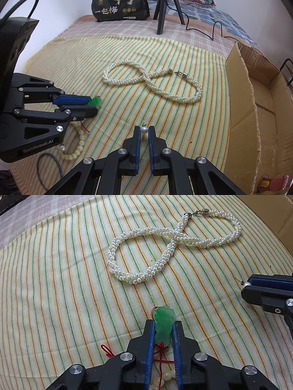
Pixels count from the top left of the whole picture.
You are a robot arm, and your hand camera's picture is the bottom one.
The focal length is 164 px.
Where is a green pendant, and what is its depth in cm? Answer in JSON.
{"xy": [164, 322], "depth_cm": 11.9}
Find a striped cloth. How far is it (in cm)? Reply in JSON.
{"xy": [42, 302], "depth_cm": 12.6}
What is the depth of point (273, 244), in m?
0.18
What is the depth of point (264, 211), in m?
0.18
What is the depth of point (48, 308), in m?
0.12
